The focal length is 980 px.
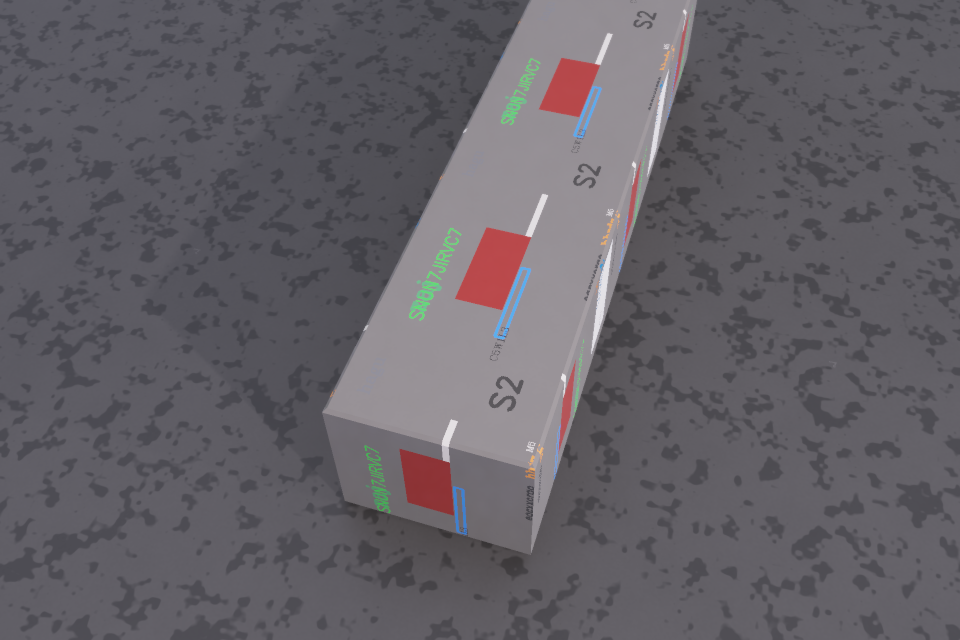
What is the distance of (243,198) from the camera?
0.287 metres

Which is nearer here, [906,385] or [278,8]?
[906,385]

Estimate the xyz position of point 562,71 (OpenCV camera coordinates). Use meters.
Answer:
(0.022, -0.066, 0.260)

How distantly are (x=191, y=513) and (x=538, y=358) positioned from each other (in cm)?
8.8

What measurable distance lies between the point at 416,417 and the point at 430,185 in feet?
0.368

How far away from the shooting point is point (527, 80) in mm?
258

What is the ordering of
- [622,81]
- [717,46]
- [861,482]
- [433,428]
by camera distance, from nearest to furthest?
[433,428] < [861,482] < [622,81] < [717,46]

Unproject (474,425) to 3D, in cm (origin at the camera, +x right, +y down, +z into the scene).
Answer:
(-0.1, 2.1, 19.2)

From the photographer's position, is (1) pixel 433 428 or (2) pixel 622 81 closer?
(1) pixel 433 428

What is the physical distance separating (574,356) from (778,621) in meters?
0.070

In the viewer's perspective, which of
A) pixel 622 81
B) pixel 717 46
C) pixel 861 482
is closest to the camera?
pixel 861 482

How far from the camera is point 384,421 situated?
0.193m

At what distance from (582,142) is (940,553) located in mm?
124

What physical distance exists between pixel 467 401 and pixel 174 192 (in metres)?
0.139

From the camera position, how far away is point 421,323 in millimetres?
208

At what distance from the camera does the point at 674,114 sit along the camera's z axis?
307 mm

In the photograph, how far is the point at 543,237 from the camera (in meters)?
0.223

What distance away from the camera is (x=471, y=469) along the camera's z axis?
19.3 cm

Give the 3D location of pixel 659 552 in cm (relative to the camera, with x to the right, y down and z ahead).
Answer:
(3.9, 5.1, 21.5)

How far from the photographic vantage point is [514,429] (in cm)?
19.1

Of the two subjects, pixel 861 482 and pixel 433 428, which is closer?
pixel 433 428

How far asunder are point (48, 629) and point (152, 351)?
0.073 meters

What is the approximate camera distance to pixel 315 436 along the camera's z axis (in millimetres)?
235
